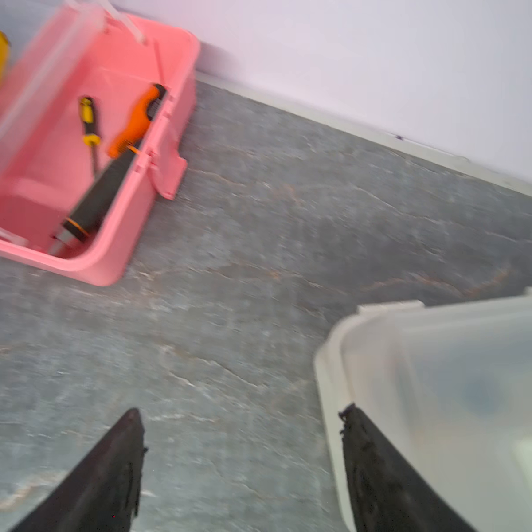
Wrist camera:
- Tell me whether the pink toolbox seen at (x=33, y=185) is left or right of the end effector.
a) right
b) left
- b
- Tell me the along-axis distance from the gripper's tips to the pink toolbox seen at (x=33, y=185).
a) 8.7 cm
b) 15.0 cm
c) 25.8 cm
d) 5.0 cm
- c
